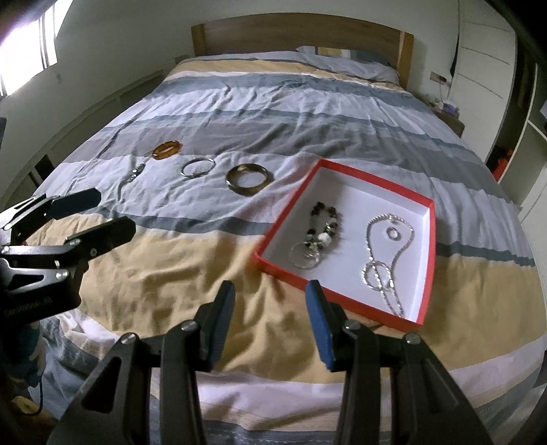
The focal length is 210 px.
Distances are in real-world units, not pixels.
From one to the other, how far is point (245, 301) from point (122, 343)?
0.178m

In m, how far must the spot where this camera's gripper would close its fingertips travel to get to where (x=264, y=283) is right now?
0.113

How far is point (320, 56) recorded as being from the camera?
1.075m

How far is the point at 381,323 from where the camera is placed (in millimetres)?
195

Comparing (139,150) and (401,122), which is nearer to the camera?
(139,150)

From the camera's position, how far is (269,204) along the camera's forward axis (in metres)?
0.308

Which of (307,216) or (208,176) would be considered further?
(208,176)

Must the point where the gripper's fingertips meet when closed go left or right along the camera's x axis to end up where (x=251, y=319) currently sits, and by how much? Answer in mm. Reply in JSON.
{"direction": "left", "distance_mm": 23}

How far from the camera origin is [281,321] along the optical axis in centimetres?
20.5

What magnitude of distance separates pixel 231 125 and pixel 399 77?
1.604 meters

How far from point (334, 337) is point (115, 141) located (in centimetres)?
80.4

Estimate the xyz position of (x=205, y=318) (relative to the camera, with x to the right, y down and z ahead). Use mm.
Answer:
(-28, 38, 83)

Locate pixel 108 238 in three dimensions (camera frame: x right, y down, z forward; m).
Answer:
(-0.102, 0.005, 0.103)

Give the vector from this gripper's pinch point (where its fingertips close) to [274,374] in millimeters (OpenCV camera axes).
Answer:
(3, 109, 48)

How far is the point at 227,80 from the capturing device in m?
0.905

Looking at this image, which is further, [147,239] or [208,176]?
[208,176]

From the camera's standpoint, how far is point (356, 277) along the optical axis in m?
0.241

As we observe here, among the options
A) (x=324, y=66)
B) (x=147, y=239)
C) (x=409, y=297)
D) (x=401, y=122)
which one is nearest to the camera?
(x=409, y=297)

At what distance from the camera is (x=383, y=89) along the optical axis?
85.3 centimetres

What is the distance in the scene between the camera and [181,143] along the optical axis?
45.6cm

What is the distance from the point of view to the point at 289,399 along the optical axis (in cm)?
15.3

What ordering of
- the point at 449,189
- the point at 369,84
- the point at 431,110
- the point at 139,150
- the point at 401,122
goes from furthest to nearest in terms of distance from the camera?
the point at 369,84, the point at 431,110, the point at 401,122, the point at 139,150, the point at 449,189

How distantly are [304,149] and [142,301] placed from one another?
384 millimetres

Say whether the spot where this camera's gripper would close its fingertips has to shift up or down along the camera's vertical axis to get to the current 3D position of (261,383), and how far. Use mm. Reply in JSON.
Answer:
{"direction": "down", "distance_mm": 118}

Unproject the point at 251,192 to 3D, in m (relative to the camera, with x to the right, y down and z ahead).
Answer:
(-0.031, -0.060, 0.332)

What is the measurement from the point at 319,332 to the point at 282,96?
2.587ft

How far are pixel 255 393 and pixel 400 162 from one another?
0.475m
